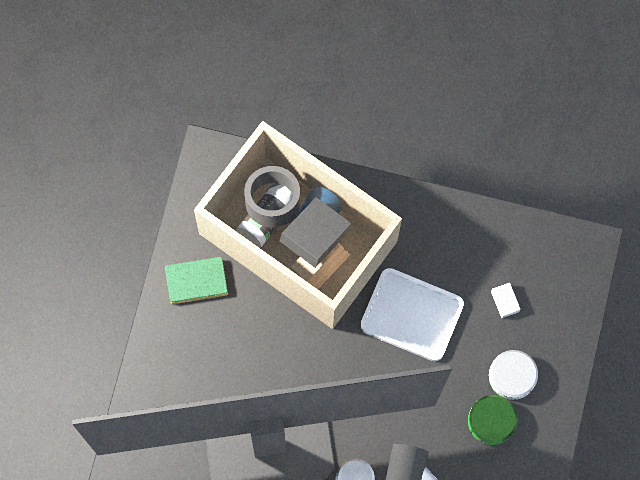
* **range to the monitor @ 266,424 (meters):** 3.01
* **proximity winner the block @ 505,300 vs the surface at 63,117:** block @ 505,300
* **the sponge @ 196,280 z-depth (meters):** 3.33
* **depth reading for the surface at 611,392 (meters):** 4.18
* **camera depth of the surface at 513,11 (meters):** 4.40
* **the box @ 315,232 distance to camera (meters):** 3.21
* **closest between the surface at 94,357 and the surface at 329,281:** surface at 329,281
